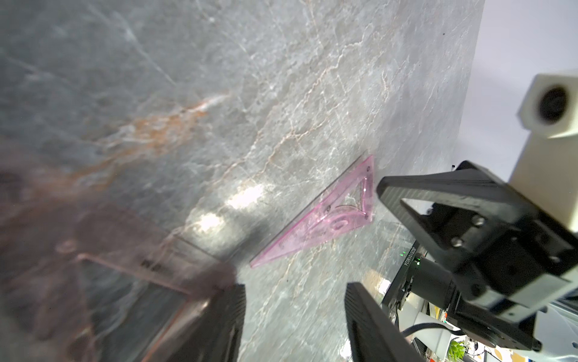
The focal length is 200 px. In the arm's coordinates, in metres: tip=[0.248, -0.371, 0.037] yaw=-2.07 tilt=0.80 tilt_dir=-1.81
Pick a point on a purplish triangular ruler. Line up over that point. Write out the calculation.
Purplish triangular ruler: pixel (328, 219)
Spot straight below the gripper: (266, 272)
Offset right in the picture ≈ 0.053 m
Offset up in the picture ≈ 0.011 m
Picture right, in the arm's axes = (cos(yaw), sin(yaw)) = (cos(-2.07), sin(-2.07)) = (-0.479, -0.878)
Picture up, in the arm's axes = (-sin(yaw), cos(yaw)) = (0.878, -0.479)
Move = offset right * picture right + offset up * picture up = 0.053 * (-0.479, -0.878) + 0.011 * (0.878, -0.479) = (-0.016, -0.052) m
Goal = tip + move = (0.248, -0.371) + (-0.016, -0.052) = (0.232, -0.423) m
Distance to move = sqrt((-0.016)^2 + (-0.052)^2) = 0.054 m
Lined up before the move (within 0.02 m)? 0.054 >= 0.02, so no
